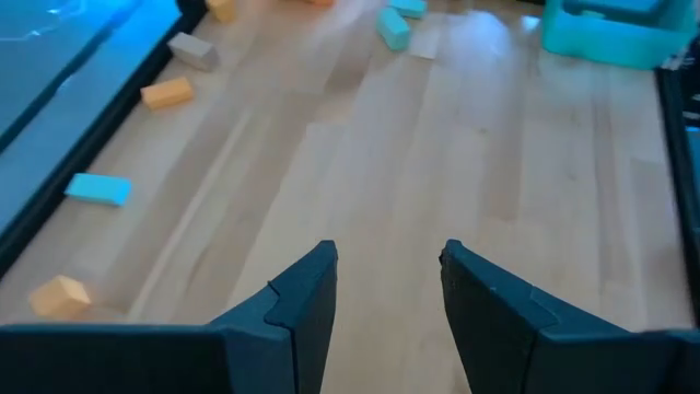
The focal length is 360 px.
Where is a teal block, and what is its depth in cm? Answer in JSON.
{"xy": [103, 189], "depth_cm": 41.2}
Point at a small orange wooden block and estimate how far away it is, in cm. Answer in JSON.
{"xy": [59, 300], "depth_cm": 33.4}
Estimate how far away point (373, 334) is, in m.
0.354
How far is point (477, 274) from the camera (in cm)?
8.2
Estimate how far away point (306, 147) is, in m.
0.464
